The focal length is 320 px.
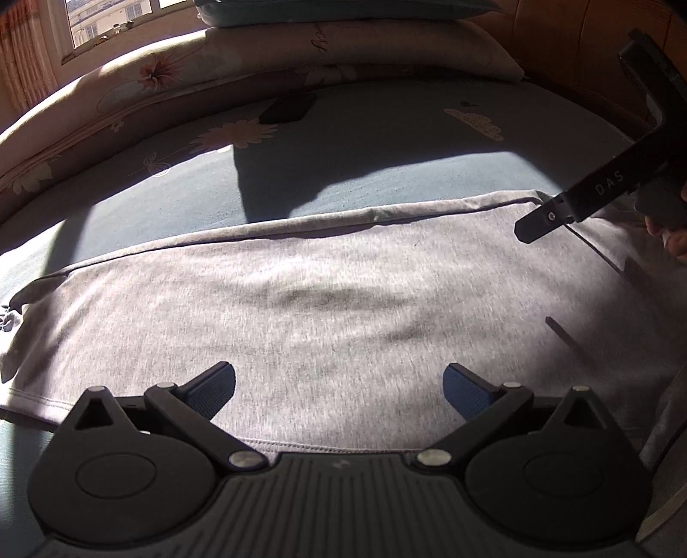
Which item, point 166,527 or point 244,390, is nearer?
point 166,527

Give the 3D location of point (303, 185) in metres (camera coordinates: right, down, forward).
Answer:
(-0.039, -0.111, 0.330)

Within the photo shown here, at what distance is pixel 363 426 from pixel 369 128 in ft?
1.31

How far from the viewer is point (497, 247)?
0.25m

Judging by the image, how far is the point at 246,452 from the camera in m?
0.06

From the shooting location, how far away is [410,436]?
6.44 inches

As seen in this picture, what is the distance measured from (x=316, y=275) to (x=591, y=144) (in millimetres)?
586

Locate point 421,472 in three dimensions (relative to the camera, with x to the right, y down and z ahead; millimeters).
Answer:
(17, 37, 57)

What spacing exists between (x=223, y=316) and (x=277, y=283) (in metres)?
0.05

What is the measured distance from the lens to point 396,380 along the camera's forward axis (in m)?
0.19

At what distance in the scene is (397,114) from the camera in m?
0.46

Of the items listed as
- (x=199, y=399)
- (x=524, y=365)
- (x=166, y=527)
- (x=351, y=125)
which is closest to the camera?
(x=166, y=527)

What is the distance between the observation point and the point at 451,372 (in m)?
0.13

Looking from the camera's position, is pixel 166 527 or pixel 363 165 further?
pixel 363 165

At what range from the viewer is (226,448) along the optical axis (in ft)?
0.21

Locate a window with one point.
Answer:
[99,21]

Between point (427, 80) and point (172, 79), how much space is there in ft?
1.87

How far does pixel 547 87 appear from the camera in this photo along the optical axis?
0.66 meters
